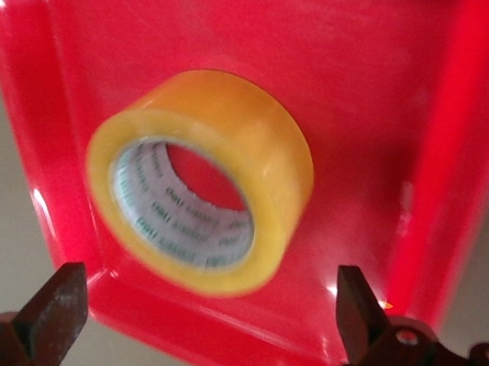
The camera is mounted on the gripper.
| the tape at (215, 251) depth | 23.8 cm |
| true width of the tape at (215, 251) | 10.7 cm |
